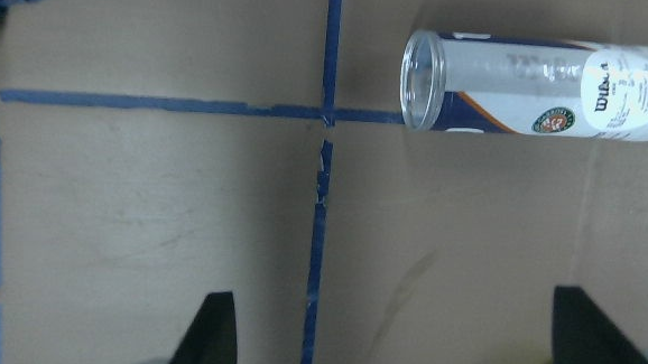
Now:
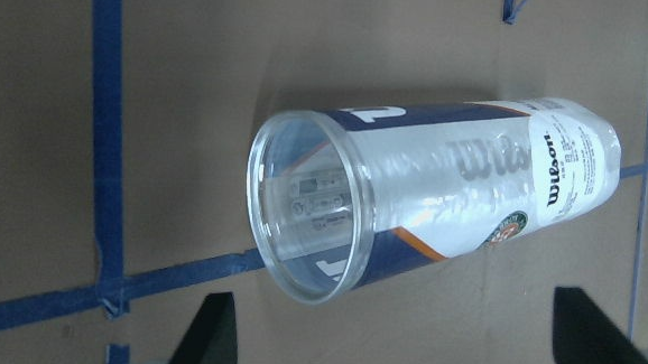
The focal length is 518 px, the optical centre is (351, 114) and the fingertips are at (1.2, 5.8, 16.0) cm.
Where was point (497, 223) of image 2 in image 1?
[543, 110]
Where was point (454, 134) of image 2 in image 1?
[516, 51]
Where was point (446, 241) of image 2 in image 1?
[499, 111]
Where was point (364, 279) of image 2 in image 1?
[442, 119]
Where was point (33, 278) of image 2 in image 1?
[295, 97]
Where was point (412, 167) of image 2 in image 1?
[476, 63]
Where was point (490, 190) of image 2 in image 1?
[536, 87]
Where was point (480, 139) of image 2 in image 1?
[537, 57]
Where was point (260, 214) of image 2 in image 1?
[406, 87]
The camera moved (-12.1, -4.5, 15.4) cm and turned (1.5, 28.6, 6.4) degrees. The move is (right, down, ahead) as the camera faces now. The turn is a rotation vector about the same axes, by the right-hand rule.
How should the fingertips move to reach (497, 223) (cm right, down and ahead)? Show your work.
In image 1: (543, 110)
Lens distortion: small
Without the rotation = (543, 110) rotated by (-1.5, -28.6, -6.4) degrees = (275, 118)
Parallax in x = 275 - 497 = -222 px
Pixels from centre = 275 - 351 = -76 px
Depth = (focal length * move right - pixels from centre * move ahead) / parallax = (518 * (-12.1) - (-76) * 15.4) / (-222) = (-6267.8 - (-1170.4)) / (-222) = -5097.4 / (-222) = 23.0 cm
Right of the camera = (x - centre x) * depth / focal length = (497 - 351) * 23.0 / 518 = 6.5 cm
Down from the camera = (y - centre y) * depth / focal length = (223 - 114) * 23.0 / 518 = 4.8 cm
From the fingertips = (right, down, depth) - fingertips = (6.5, 4.8, 23.0) - (1.2, 5.8, 16.0) = (5.3, -1.0, 7.0) cm
Between the fingers? no
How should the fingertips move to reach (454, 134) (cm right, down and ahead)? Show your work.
In image 1: (516, 51)
Lens distortion: small
Without the rotation = (516, 51) rotated by (-1.5, -28.6, -6.4) degrees = (244, 63)
Parallax in x = 244 - 454 = -210 px
Pixels from centre = 244 - 351 = -107 px
Depth = (focal length * move right - pixels from centre * move ahead) / parallax = (518 * (-12.1) - (-107) * 15.4) / (-210) = (-6267.8 - (-1647.8)) / (-210) = -4620 / (-210) = 22.0 cm
Right of the camera = (x - centre x) * depth / focal length = (454 - 351) * 22.0 / 518 = 4.4 cm
Down from the camera = (y - centre y) * depth / focal length = (134 - 114) * 22.0 / 518 = 0.8 cm
From the fingertips = (right, down, depth) - fingertips = (4.4, 0.8, 22.0) - (1.2, 5.8, 16.0) = (3.2, -5.0, 6.0) cm
Between the fingers? no
